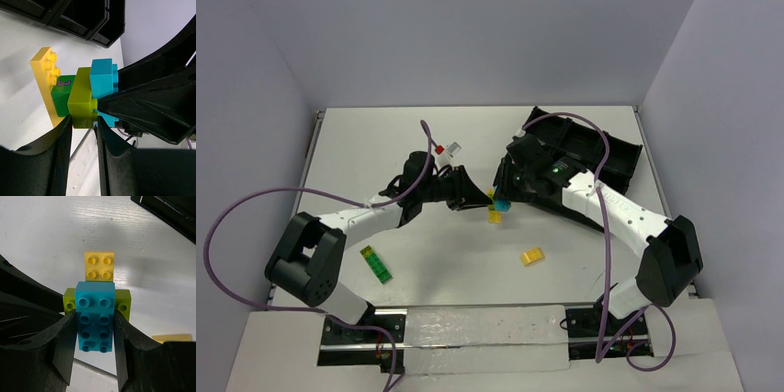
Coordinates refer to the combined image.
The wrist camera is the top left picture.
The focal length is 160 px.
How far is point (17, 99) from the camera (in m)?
0.247
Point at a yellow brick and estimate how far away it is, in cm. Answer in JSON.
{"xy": [44, 77], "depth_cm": 13.7}
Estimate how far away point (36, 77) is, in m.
0.139
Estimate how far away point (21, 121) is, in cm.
25.5
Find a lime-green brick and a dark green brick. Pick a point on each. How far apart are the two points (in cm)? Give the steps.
Lime-green brick: at (80, 96), depth ≈ 13.3 cm
Dark green brick: at (60, 96), depth ≈ 14.5 cm
Offset in the image plane ≈ 1.9 cm
Depth offset = 14.5 - 13.3 = 1.2 cm
Total distance = √(offset in the image plane² + depth offset²) = √(1.9² + 1.2²) = 2.2 cm
